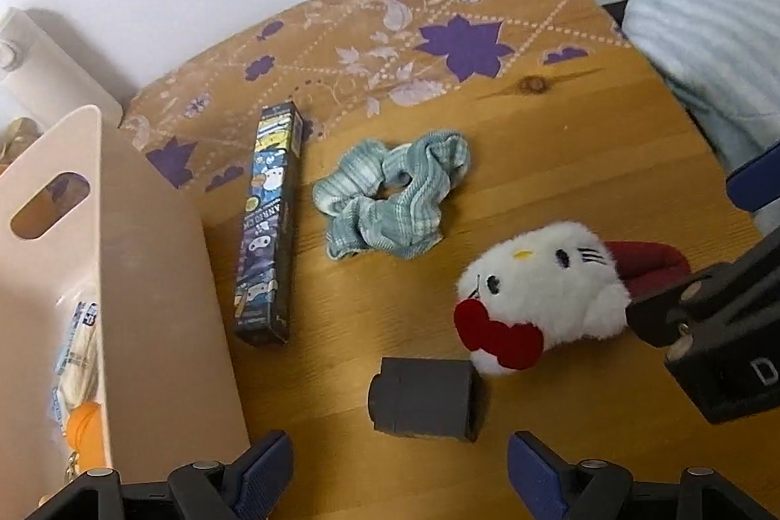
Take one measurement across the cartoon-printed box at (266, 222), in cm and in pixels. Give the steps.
Real span ≈ 2.7 cm
Edge pixels: (243, 221), (293, 224)
Span in pixels = √((293 - 243)² + (224 - 221)²) = 50 px
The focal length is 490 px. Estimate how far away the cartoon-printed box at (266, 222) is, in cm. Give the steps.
Distance = focal length × real span / span in pixels = 490 × 2.7 / 50 = 26.5 cm
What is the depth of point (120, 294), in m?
0.156
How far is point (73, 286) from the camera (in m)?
0.300
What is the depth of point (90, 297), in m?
0.289
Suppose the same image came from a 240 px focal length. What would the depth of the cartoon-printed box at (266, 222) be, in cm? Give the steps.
Distance = focal length × real span / span in pixels = 240 × 2.7 / 50 = 13.0 cm
